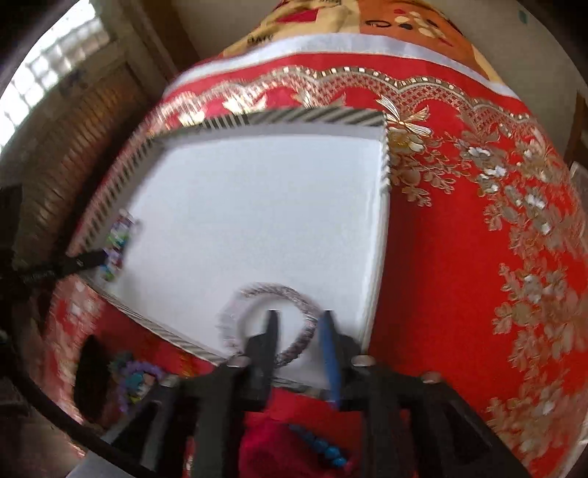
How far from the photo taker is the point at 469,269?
0.132 metres

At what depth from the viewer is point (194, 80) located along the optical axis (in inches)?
11.86

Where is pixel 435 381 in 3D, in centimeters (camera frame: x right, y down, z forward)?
(5.2, 4.5, 6.4)

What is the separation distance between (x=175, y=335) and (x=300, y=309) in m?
0.102

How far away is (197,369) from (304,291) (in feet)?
0.325

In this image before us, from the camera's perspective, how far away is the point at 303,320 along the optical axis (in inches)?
5.52

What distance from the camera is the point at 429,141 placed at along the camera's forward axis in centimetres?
18.7

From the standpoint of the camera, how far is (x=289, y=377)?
12.7 centimetres

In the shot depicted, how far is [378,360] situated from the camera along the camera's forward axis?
0.124m

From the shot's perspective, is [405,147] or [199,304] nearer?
[199,304]

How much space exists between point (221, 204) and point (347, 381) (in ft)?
0.592

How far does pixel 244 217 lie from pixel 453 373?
199mm

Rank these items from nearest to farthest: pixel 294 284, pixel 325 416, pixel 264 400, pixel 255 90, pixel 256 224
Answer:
pixel 264 400, pixel 325 416, pixel 294 284, pixel 256 224, pixel 255 90

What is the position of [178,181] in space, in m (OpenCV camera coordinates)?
(-0.140, -0.094, 0.233)

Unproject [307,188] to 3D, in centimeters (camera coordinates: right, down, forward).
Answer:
(1.0, -6.1, 18.5)

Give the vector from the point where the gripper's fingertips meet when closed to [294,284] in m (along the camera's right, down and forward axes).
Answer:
(-0.002, -0.021, 0.024)

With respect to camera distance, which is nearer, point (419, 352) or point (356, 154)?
point (419, 352)

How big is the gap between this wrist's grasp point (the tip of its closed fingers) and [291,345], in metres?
0.018

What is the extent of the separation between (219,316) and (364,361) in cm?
11.1

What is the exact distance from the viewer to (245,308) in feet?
0.497

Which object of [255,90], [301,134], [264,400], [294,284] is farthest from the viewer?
[255,90]

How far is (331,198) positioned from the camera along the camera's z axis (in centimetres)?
17.6

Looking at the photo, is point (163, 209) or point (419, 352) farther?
point (163, 209)

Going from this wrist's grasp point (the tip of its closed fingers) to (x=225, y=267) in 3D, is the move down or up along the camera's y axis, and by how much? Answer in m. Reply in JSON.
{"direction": "up", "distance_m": 0.031}

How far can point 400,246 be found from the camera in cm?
15.1

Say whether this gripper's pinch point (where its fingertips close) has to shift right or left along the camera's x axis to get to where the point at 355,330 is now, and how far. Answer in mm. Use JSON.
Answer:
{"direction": "right", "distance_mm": 36}
